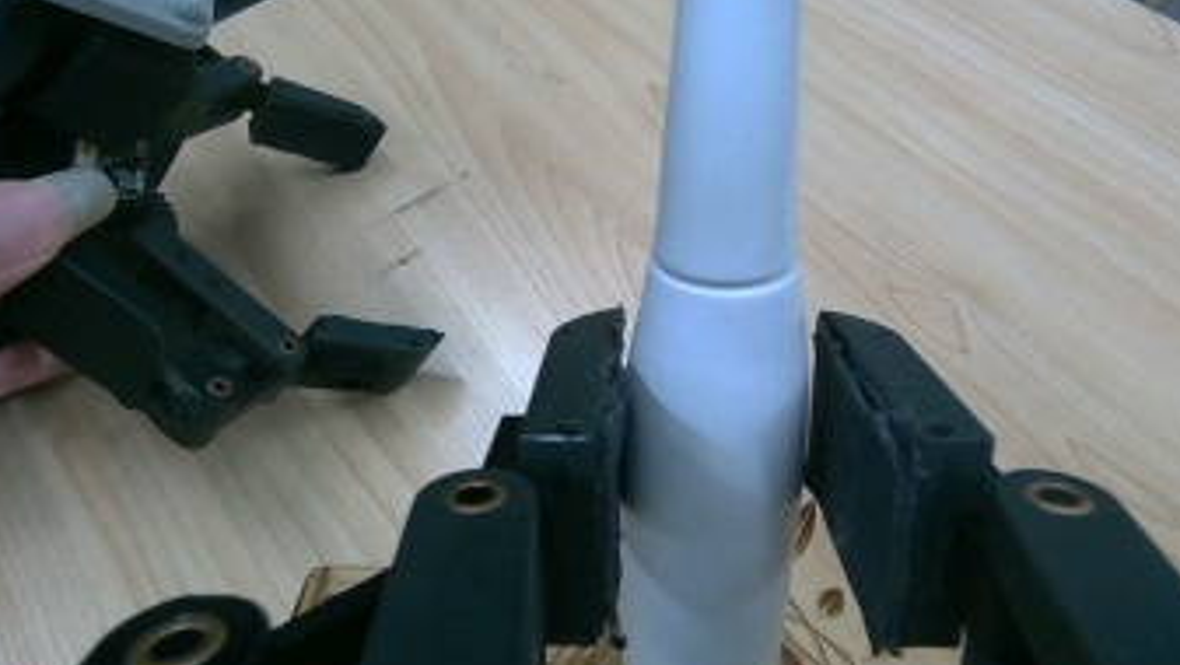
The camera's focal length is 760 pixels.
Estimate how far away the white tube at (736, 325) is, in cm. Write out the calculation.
Physical span ≈ 1.9 cm
Opposite edges: (640, 321), (804, 329)
Apparent span = √((804 - 640)² + (329 - 321)²) = 164 px
Distance = focal length × physical span / apparent span = 760 × 1.9 / 164 = 8.8 cm
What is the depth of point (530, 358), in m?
0.239
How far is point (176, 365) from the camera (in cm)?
17.0
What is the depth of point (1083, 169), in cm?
27.0
